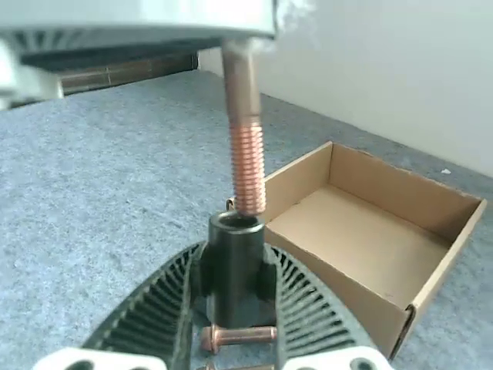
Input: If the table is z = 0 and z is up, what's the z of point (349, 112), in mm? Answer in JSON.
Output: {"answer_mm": 18}
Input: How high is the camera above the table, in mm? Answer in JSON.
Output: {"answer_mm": 214}
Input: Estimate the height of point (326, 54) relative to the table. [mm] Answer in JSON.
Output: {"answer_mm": 92}
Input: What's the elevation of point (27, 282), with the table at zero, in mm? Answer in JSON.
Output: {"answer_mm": 0}
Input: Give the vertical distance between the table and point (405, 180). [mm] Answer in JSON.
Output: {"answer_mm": 43}
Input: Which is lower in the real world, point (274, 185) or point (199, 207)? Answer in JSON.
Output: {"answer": "point (199, 207)"}
